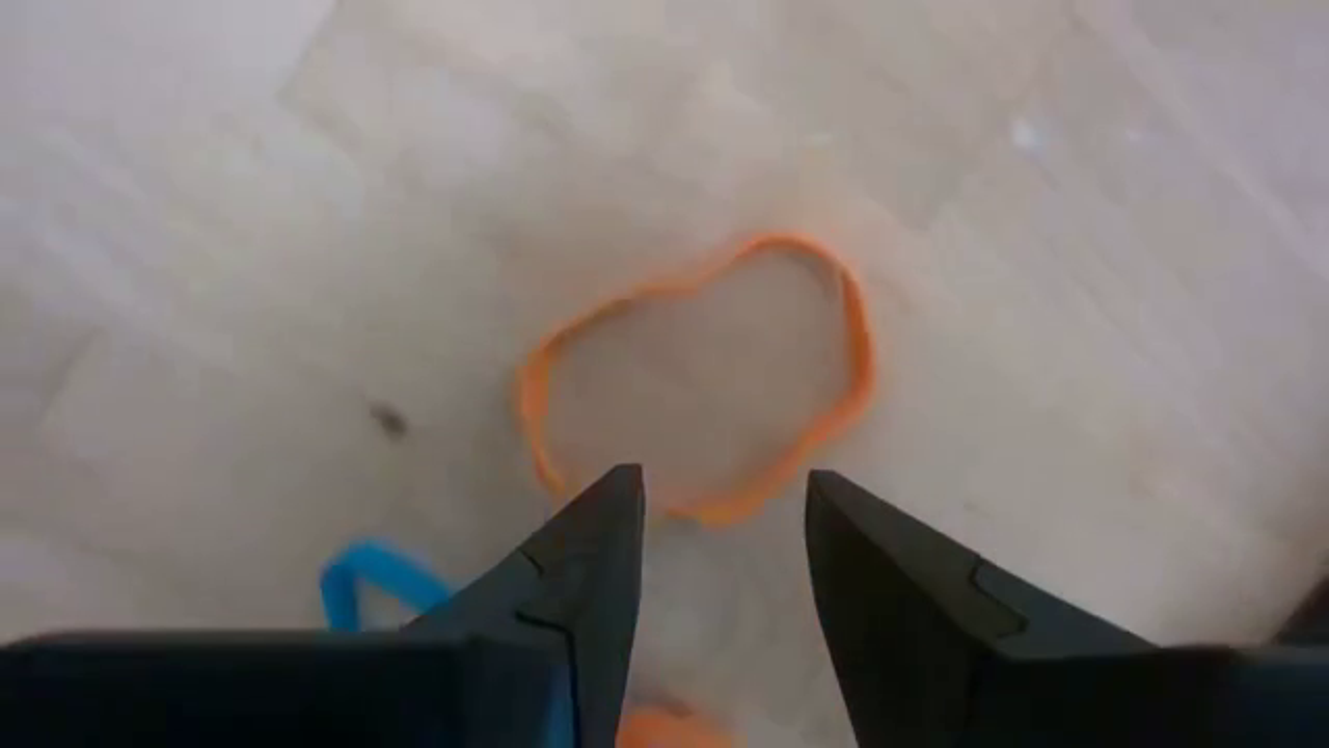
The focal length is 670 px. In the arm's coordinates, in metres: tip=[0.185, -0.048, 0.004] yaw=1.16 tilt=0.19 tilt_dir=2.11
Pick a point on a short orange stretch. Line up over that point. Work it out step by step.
Short orange stretch: pixel (721, 508)
Going straight down, the gripper lands at: (717, 461)
Offset right in the picture ≈ 0.001 m
Offset up in the picture ≈ -0.009 m
Picture right, in the arm's axes = (cos(yaw), sin(yaw)) = (cos(1.16), sin(1.16)) = (0.399, 0.917)
Picture up, in the arm's axes = (-sin(yaw), cos(yaw)) = (-0.917, 0.399)
Move = offset right · picture right + offset up · picture up = 0.001 · (0.399, 0.917) + (-0.009) · (-0.917, 0.399) = (0.009, -0.003) m
Target = tip + move = (0.185, -0.048) + (0.009, -0.003) = (0.194, -0.051) m
Distance to move = √(0.009² + (-0.003)²) = 0.009 m
Lined up before the move (within 0.02 m)? 0.009 < 0.02, so yes
